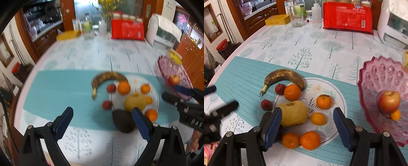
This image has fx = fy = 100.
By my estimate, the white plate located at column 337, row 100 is twenty-seven centimetres from the camera.
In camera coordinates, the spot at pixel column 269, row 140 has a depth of seven centimetres.
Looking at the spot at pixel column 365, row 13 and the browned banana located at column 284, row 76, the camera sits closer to the browned banana located at column 284, row 76.
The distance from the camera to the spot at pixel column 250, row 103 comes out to twenty-nine centimetres.
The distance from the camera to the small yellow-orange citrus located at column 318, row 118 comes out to twenty-two centimetres.
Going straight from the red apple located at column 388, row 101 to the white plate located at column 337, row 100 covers fourteen centimetres.
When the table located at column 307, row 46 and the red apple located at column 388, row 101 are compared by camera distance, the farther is the table.
